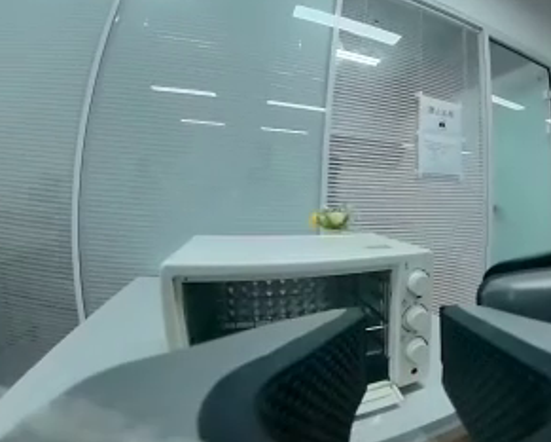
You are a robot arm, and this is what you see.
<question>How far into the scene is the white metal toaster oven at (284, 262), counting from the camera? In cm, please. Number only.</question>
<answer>42.6</answer>
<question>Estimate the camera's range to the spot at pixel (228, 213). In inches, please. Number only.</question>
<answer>53.0</answer>
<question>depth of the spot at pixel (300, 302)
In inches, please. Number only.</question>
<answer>27.1</answer>
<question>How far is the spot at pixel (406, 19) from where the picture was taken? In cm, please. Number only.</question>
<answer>129.6</answer>
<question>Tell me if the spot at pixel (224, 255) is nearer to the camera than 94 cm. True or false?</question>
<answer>True</answer>
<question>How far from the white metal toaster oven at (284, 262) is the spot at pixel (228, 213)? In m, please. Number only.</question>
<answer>0.952</answer>
